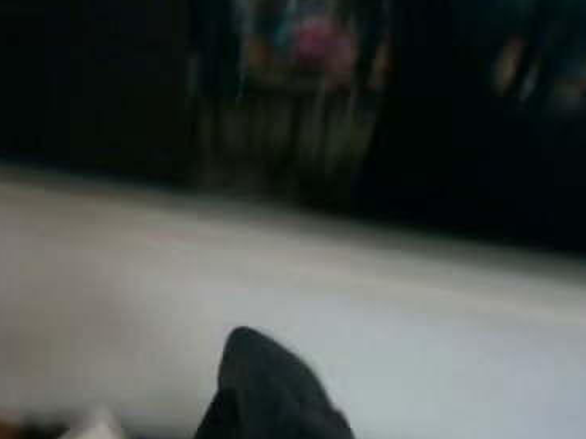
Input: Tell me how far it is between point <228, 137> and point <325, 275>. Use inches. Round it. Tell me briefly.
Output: Close to 7 inches.
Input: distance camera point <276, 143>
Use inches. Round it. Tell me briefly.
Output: Estimated at 22 inches.
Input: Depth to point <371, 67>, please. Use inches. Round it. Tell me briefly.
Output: Around 21 inches.
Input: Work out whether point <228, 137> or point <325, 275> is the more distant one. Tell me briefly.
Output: Probably point <228, 137>.
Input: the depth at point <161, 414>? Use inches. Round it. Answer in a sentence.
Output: Point <161, 414> sits about 25 inches away.
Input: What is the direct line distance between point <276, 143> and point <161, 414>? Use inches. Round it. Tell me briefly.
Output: Straight line: 14 inches.
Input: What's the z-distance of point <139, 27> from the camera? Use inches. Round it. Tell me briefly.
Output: 21 inches or so.
